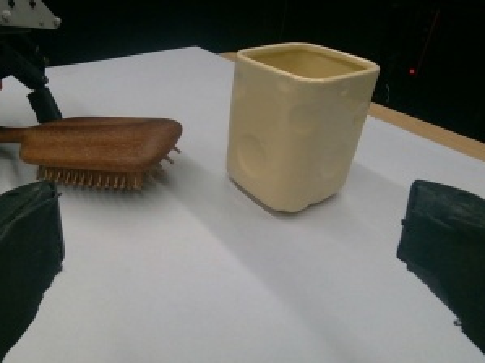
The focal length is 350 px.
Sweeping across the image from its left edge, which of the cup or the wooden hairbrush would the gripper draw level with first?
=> the wooden hairbrush
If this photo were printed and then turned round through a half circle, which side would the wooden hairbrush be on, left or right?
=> right
